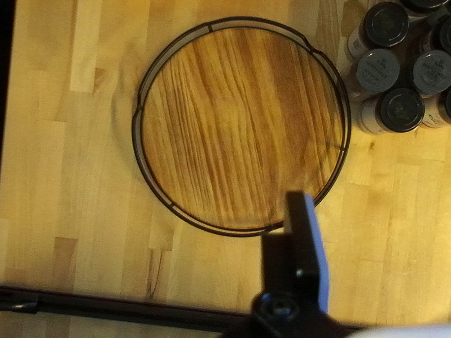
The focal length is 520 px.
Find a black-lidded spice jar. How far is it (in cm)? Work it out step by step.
Pixel: (393, 110)
Edge pixels: (389, 91), (392, 132)
Size in pixels = √((392 - 389)² + (132 - 91)²) = 41 px
Actual size ≈ 3.9 cm
Distance from the camera = focal length × actual size / size in pixels = 520 × 3.9 / 41 = 49.5 cm
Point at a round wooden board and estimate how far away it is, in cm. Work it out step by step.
Pixel: (242, 132)
Edge pixels: (150, 185), (328, 73)
Size in pixels = √((328 - 150)² + (185 - 73)²) = 210 px
Actual size ≈ 23.8 cm
Distance from the camera = focal length × actual size / size in pixels = 520 × 23.8 / 210 = 58.9 cm
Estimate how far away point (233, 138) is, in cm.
58.7
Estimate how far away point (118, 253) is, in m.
0.622
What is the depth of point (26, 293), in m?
0.610
